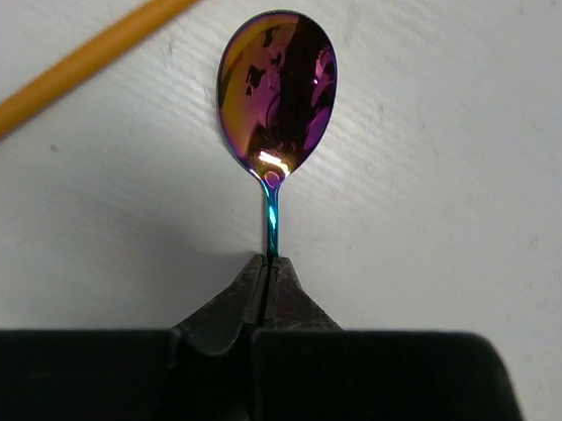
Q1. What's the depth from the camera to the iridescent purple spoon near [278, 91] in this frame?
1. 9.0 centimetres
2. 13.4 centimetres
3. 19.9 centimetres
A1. 2

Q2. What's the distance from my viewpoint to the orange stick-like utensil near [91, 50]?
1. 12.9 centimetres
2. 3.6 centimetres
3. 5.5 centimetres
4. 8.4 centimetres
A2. 1

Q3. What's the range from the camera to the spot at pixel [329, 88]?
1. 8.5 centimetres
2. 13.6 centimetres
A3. 2

